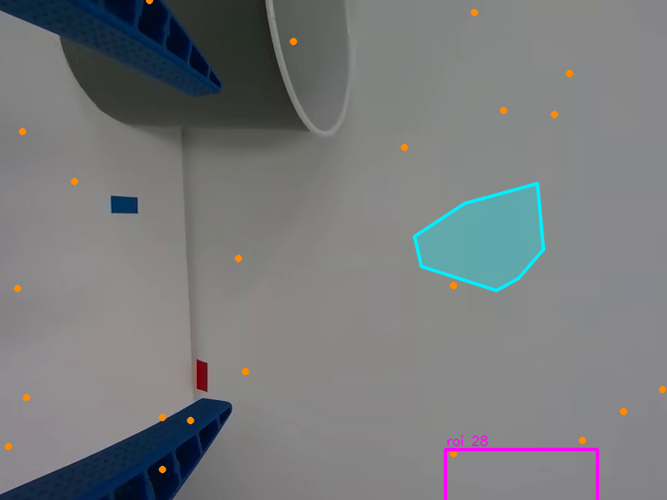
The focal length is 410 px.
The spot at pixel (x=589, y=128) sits 39.9 cm from the camera.
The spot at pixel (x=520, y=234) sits 42.9 cm from the camera.
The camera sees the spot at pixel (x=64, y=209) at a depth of 38.7 cm.
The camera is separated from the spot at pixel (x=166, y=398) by 53.4 cm.
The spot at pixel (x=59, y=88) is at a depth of 37.8 cm.
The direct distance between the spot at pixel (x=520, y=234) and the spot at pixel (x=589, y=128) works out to 12.2 cm.
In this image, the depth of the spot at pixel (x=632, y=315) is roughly 40.3 cm.
